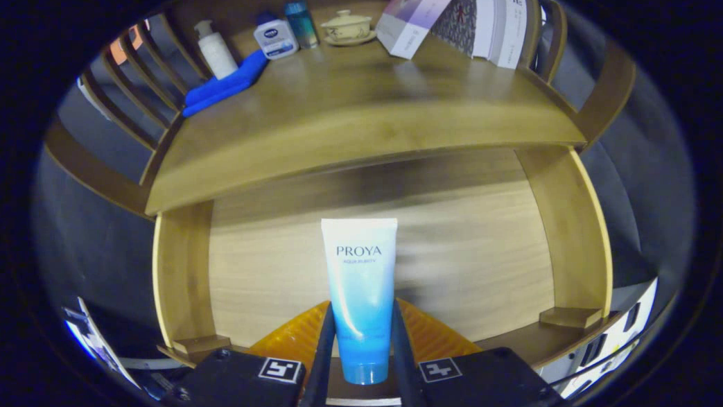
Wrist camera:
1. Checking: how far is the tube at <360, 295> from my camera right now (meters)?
Roughly 0.116 meters from the viewpoint.
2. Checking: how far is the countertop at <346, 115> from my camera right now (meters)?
Roughly 0.187 meters from the viewpoint.
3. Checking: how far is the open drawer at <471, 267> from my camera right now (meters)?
Roughly 0.227 meters from the viewpoint.
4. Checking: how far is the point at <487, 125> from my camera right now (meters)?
Roughly 0.164 meters from the viewpoint.
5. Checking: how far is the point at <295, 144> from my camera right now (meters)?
Roughly 0.179 meters from the viewpoint.
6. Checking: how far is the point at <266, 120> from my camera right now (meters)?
Roughly 0.203 meters from the viewpoint.
